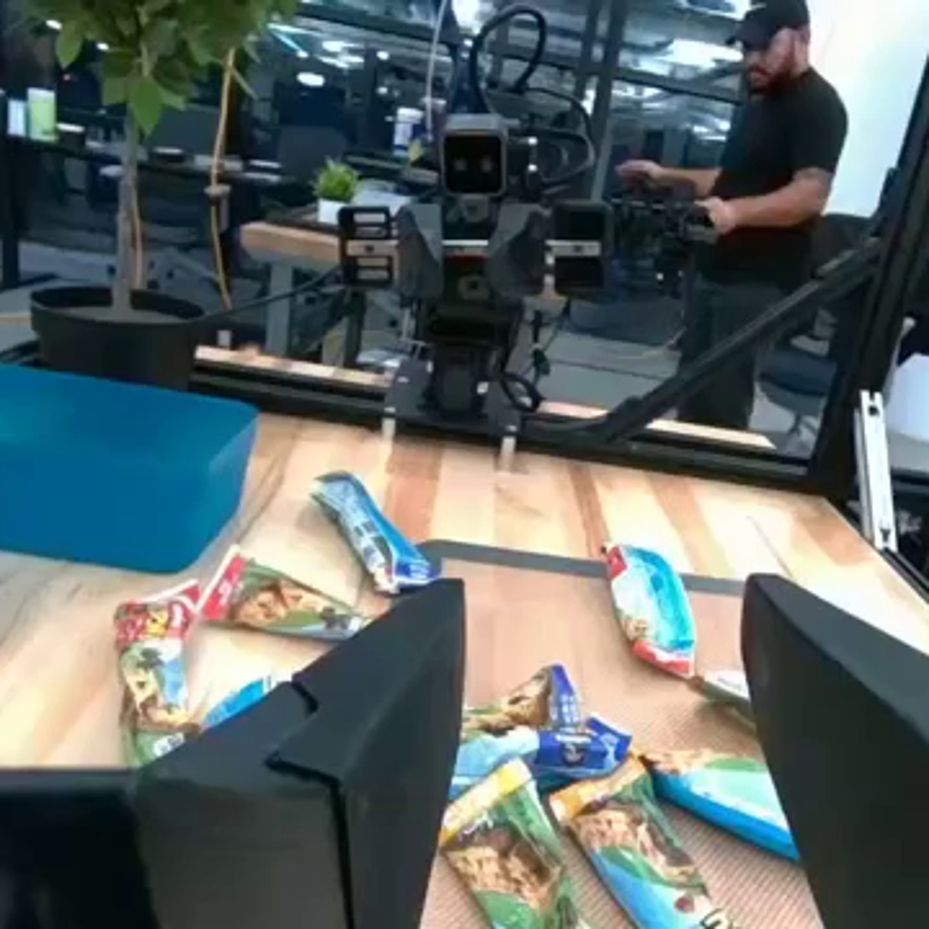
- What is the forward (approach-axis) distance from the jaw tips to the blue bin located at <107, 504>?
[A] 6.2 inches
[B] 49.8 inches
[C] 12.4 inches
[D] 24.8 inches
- [C] 12.4 inches
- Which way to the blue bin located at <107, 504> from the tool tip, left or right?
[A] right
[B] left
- [B] left
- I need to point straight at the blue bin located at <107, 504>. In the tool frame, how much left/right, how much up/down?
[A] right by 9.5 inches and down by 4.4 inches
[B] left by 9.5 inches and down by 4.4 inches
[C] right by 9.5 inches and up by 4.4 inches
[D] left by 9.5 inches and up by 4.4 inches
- [B] left by 9.5 inches and down by 4.4 inches
